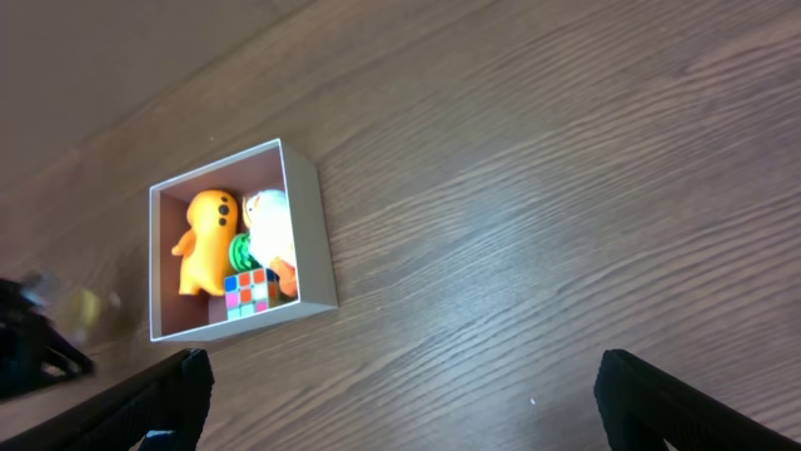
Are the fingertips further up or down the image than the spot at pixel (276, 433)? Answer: In the image, the fingertips appear further up.
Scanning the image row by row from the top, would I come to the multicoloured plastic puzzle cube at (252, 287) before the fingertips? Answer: Yes.
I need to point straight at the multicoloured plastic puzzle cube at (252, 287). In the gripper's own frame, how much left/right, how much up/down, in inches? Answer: Move the gripper 6.6 in left and 7.4 in down.
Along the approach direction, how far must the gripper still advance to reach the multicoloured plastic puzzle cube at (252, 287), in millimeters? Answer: Still 320 mm.
